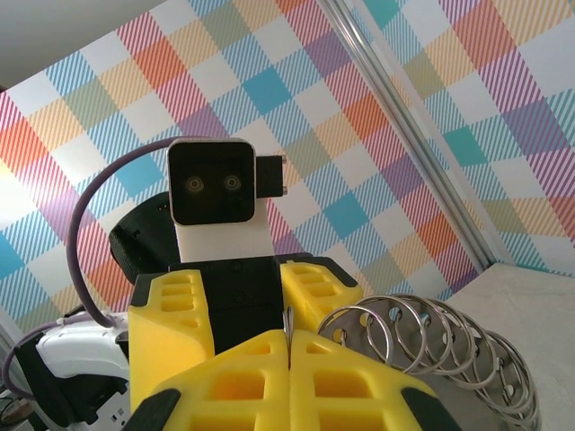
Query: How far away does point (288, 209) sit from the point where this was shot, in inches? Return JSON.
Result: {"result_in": 32.7}
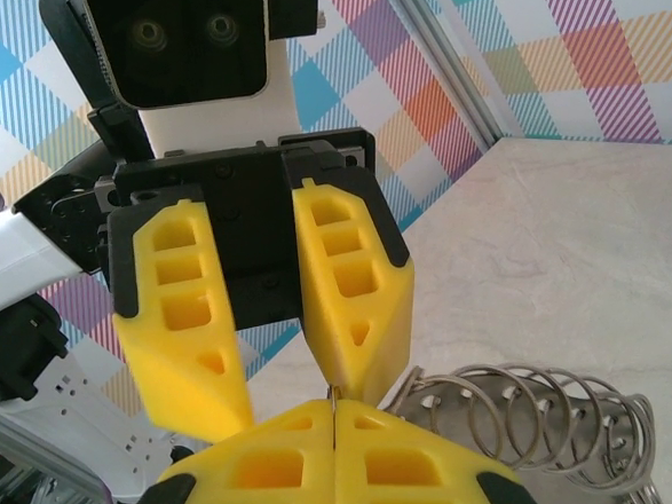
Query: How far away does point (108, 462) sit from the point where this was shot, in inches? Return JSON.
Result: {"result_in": 18.2}
